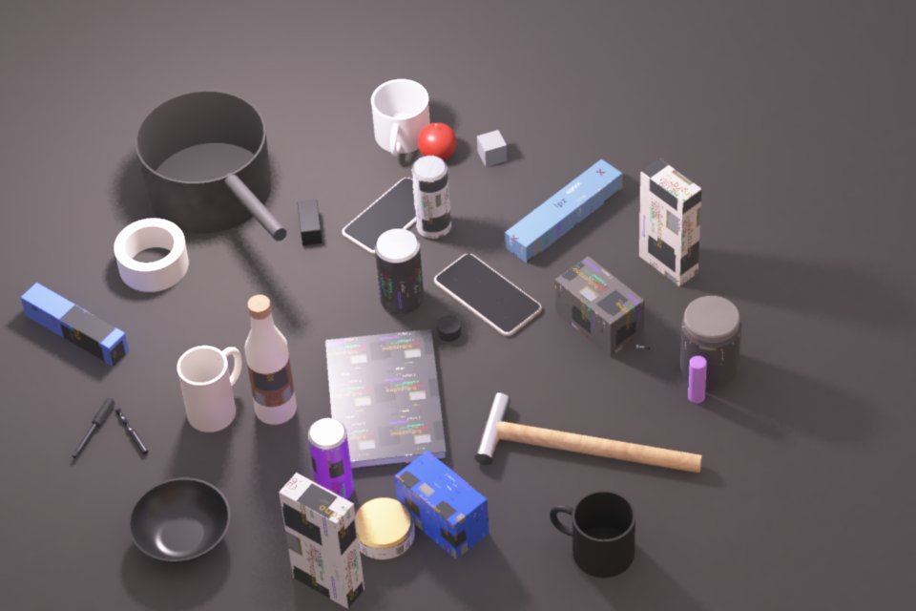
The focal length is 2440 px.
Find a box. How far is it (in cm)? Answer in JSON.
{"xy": [74, 324], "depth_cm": 358.6}
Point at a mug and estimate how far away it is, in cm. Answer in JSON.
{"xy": [400, 115], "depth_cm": 389.5}
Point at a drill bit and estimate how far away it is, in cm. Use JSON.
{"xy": [133, 432], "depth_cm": 349.2}
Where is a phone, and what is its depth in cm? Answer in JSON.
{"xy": [384, 216], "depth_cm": 374.8}
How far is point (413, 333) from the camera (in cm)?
357.9
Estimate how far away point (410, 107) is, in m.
3.886
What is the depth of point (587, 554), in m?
3.275
